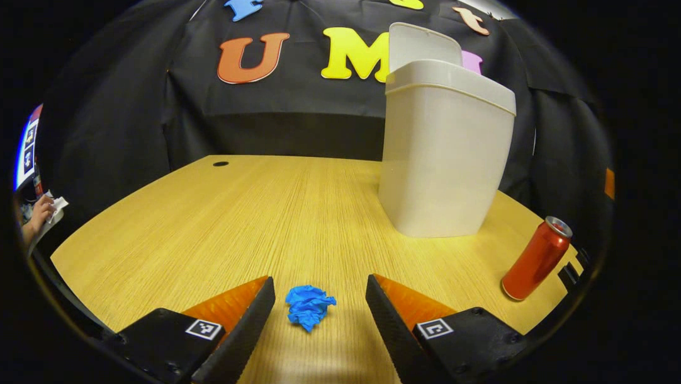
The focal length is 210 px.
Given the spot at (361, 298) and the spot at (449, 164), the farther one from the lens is the spot at (449, 164).
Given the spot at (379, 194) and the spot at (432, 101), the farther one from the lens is the spot at (379, 194).
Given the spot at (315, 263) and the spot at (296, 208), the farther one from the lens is the spot at (296, 208).
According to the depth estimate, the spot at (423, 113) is 218 millimetres from the camera.
